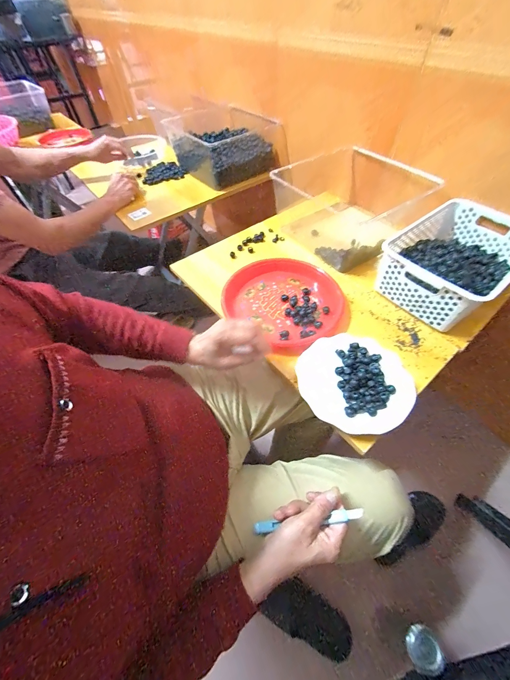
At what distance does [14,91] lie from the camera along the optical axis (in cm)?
117.0

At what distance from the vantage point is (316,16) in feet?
2.276

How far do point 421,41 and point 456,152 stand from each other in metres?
0.232

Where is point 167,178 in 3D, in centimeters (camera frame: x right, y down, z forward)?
(-31.9, -59.1, 98.6)

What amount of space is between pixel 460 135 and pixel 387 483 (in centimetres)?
73.3

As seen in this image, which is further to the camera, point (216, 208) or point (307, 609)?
point (216, 208)

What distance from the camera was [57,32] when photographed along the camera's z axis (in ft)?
5.124

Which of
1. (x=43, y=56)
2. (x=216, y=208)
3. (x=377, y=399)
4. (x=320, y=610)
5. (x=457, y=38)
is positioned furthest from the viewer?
(x=43, y=56)

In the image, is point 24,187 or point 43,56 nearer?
point 24,187

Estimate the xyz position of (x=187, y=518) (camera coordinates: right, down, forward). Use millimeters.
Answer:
(-93, 249, 376)

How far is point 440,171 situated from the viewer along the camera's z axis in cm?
64.3

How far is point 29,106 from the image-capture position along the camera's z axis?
121.4 cm

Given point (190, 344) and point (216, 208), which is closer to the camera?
point (190, 344)

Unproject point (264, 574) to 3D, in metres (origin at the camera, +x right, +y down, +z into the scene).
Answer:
(0.011, 0.283, 0.326)

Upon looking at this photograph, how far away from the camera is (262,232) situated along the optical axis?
2.450 ft

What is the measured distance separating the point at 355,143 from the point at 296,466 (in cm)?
85.2

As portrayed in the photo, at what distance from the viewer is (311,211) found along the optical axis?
32.29 inches

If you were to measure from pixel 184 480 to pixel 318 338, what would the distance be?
326 mm

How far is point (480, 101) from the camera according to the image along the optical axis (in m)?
0.553

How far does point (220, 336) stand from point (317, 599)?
0.770 m

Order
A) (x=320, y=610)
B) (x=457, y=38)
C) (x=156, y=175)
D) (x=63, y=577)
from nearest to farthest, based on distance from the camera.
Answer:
(x=63, y=577) → (x=457, y=38) → (x=320, y=610) → (x=156, y=175)

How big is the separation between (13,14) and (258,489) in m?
2.437

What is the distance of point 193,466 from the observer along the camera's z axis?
409mm
